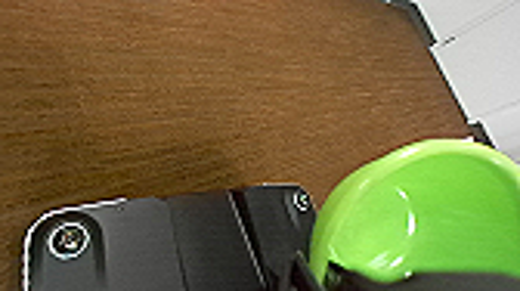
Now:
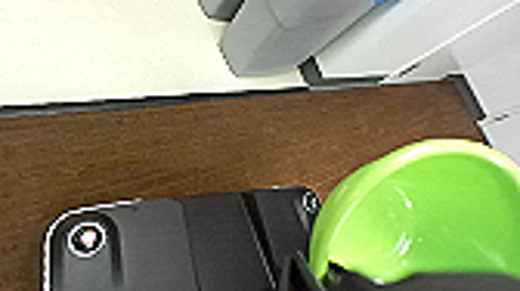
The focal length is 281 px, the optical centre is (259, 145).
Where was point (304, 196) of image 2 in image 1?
[295, 194]
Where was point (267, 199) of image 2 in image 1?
[257, 197]
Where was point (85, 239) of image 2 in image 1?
[66, 242]
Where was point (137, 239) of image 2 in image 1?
[122, 240]
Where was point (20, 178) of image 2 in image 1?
out of view
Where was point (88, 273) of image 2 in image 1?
[70, 277]
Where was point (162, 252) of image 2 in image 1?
[148, 253]
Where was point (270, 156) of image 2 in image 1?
[261, 153]
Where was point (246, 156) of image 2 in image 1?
[236, 153]
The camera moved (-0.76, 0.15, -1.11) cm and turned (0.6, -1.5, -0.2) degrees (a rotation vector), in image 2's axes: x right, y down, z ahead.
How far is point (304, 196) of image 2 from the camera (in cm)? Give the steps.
Same point in image 1: (295, 194)
Lens distortion: small
With the camera's turn undone = (295, 194) rotated by (-0.6, 1.5, 0.2) degrees = (302, 197)
Shift in x = 302 − 304 = -2 px, too small to triangulate
Estimated depth ≈ 80.7 cm
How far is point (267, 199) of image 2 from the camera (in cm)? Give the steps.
Same point in image 1: (257, 197)
Lens distortion: small
With the camera's turn undone = (257, 197) rotated by (-0.6, 1.5, 0.2) degrees = (264, 200)
Shift in x = 264 − 267 = -3 px, too small to triangulate
Estimated depth ≈ 73.6 cm
